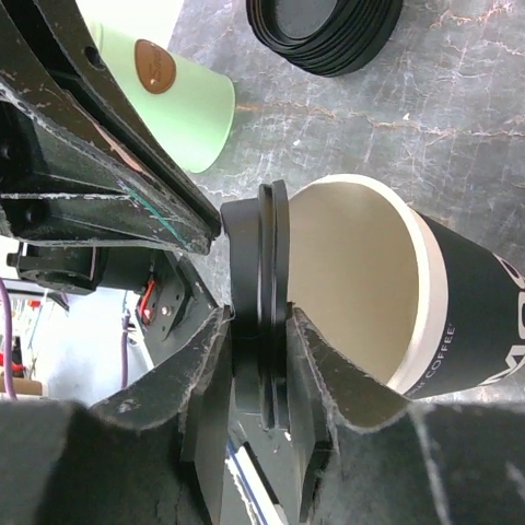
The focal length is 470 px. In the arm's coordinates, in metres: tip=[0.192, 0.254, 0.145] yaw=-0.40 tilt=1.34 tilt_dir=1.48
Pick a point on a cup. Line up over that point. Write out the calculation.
Cup: at (418, 345)
Spot straight below the gripper: (396, 336)
Error right in the picture: about 0.036 m
Error up in the picture: about -0.010 m
Picture right, in the arm's axes = (cos(yaw), sin(yaw)) = (cos(-0.40), sin(-0.40)) = (0.921, -0.389)
Picture up, in the arm's axes = (-sin(yaw), cos(yaw)) = (0.389, 0.921)
Move = error right * picture right + error up * picture up = 0.036 * (0.921, -0.389) + (-0.010) * (0.389, 0.921) = (0.029, -0.023) m
Goal = tip + move = (0.192, 0.254) + (0.029, -0.023) = (0.221, 0.231) m
Distance to move = sqrt(0.029^2 + (-0.023)^2) = 0.037 m
Lined up before the move (within 0.02 m)? 0.037 >= 0.02, so no
